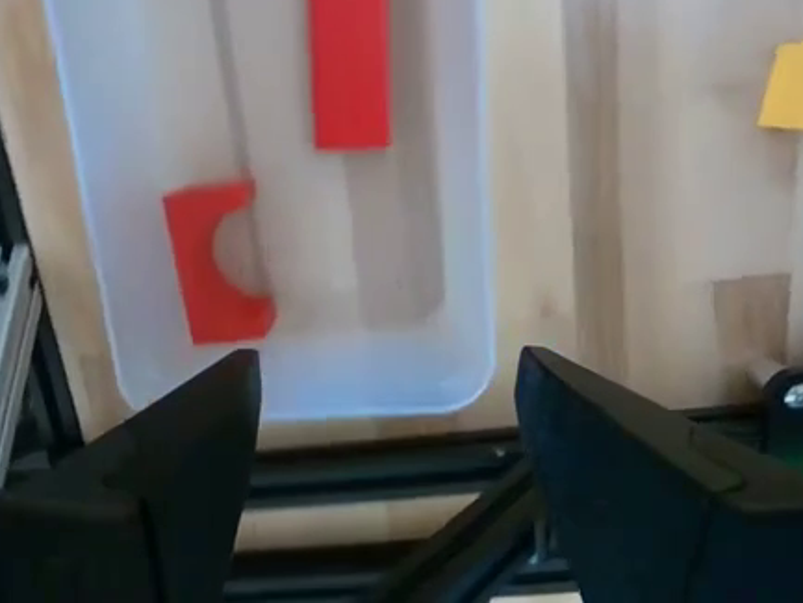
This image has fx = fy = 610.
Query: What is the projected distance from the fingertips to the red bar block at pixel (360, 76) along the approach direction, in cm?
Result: 15cm.
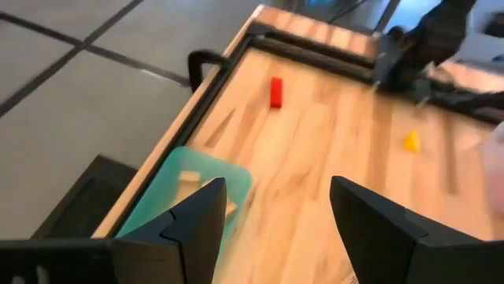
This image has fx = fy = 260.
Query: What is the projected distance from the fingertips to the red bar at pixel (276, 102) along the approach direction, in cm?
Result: 42cm.
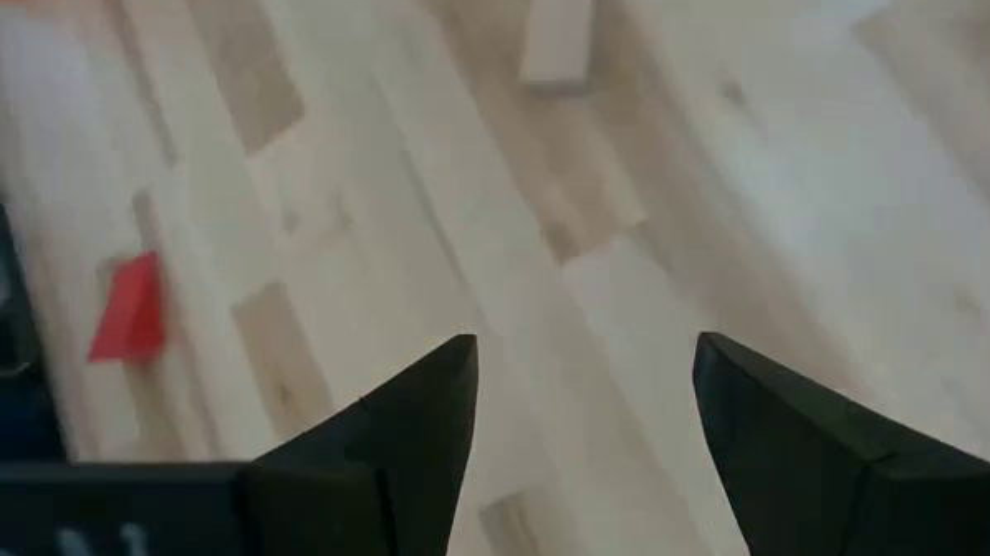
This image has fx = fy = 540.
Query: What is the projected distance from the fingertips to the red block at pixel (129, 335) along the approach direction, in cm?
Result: 17cm.
